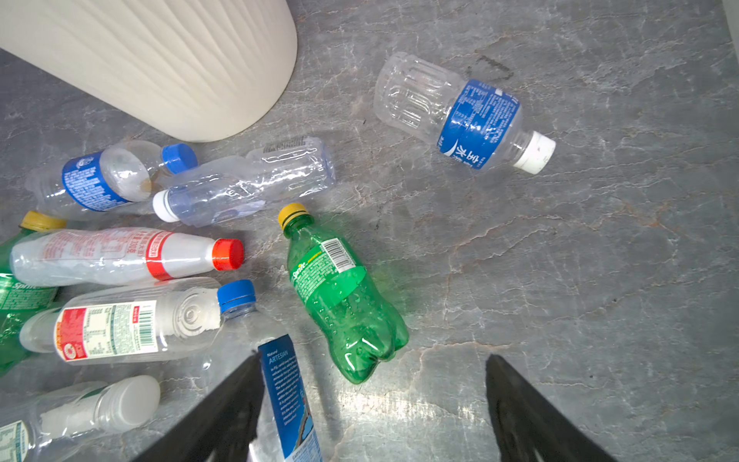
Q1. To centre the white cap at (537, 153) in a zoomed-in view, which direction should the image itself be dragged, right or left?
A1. Left.

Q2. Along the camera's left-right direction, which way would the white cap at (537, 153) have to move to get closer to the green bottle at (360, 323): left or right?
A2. Left.

